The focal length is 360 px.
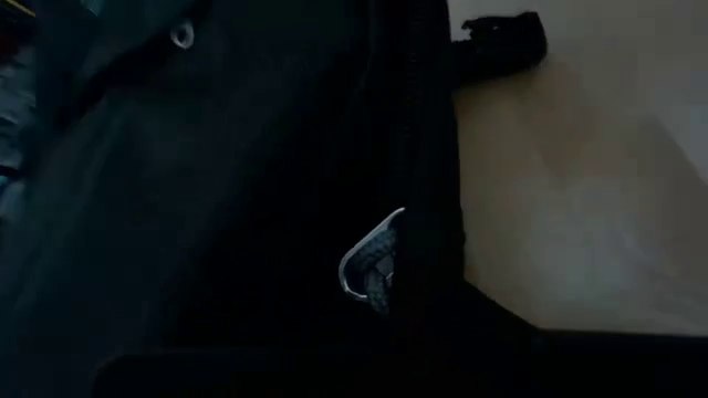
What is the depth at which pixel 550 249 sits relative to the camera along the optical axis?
14.8 centimetres

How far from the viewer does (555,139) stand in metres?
0.162

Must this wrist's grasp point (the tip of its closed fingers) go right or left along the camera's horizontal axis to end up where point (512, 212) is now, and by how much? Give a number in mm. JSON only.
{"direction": "right", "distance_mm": 60}

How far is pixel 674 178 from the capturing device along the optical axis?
0.443 ft

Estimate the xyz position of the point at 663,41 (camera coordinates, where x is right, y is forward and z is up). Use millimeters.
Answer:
(132, 153, 70)

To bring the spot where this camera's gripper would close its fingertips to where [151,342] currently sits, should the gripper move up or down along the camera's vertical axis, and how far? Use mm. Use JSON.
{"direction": "down", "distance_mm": 34}

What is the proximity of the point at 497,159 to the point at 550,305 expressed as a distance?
70 millimetres

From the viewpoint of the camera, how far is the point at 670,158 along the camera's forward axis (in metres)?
0.137

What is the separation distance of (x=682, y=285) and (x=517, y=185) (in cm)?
6.8

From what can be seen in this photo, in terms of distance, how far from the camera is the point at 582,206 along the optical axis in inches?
5.81

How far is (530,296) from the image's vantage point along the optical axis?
0.145 m

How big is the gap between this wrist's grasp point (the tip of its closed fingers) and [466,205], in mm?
79

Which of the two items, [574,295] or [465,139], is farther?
[465,139]

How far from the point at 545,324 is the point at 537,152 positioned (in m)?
0.076

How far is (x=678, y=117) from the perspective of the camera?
141 millimetres

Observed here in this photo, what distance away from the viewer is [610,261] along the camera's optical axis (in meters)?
0.136

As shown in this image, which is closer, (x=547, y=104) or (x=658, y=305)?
(x=658, y=305)

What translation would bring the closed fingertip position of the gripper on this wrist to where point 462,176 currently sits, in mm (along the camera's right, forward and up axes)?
(43, 70, 32)

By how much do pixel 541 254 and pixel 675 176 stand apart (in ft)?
0.184

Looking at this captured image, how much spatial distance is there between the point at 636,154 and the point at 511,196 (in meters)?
0.050

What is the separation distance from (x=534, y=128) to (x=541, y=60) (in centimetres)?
3.7

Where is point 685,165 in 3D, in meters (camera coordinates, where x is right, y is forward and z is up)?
(0.125, 0.135, 0.014)

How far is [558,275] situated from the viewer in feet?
0.470

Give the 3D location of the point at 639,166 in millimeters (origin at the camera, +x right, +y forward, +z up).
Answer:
(113, 142, 15)
